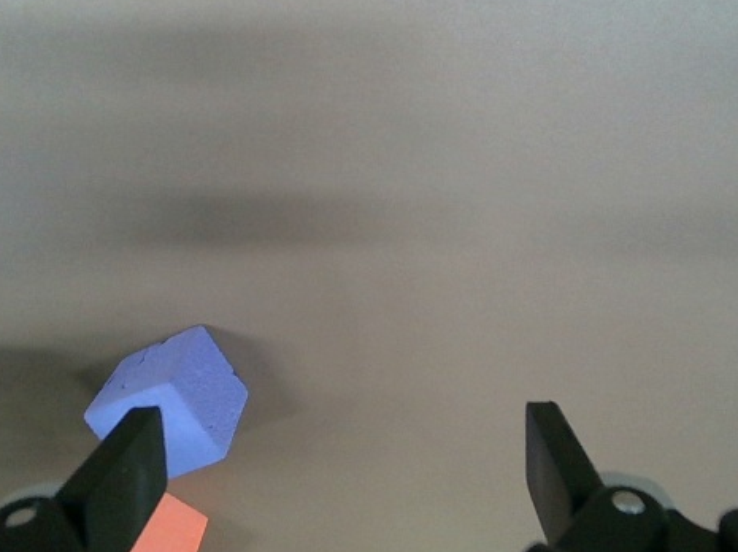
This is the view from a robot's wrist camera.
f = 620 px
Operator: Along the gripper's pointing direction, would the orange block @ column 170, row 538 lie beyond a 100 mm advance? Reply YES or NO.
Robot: YES.
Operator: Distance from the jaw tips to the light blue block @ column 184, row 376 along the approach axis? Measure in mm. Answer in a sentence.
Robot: Projected onto the approach axis, the distance from the fingertips to the light blue block @ column 184, row 376 comes to 176 mm.
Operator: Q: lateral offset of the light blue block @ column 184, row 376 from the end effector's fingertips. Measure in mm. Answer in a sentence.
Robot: Compared with the fingertips, the light blue block @ column 184, row 376 sits off to the side by 102 mm left.
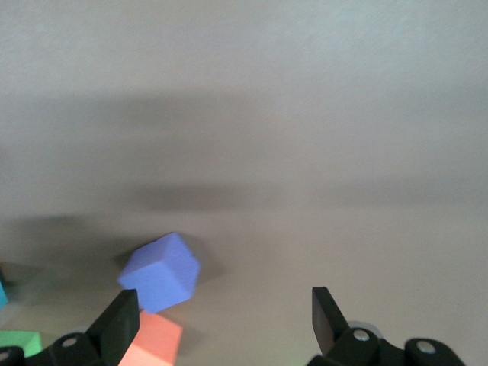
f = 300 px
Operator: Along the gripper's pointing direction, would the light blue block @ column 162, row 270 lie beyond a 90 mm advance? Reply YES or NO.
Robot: YES.
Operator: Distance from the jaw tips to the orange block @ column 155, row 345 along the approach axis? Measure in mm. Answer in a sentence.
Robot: Projected onto the approach axis, the distance from the fingertips to the orange block @ column 155, row 345 comes to 193 mm.
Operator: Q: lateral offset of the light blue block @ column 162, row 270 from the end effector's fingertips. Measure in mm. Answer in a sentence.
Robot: Compared with the fingertips, the light blue block @ column 162, row 270 sits off to the side by 77 mm left.
